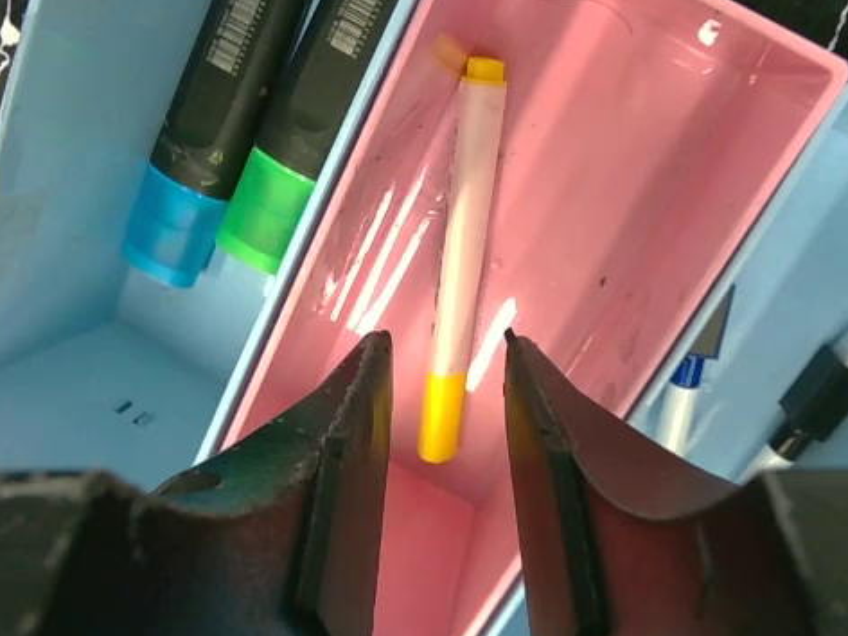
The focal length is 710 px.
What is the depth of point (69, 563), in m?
0.034
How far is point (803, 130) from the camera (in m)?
0.123
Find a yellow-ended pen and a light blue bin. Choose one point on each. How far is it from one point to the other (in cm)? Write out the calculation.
Yellow-ended pen: pixel (459, 238), depth ~ 20.5 cm
Light blue bin: pixel (70, 238), depth ~ 19.5 cm
Gap in the image plane ~ 10.8 cm
Depth gap = 20.5 - 19.5 = 1.0 cm
Straight-line distance = sqrt(gap in the image plane**2 + depth gap**2) = sqrt(10.8**2 + 1.0**2) = 10.8 cm
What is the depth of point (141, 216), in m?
0.211
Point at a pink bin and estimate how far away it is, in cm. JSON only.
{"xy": [644, 182], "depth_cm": 19.9}
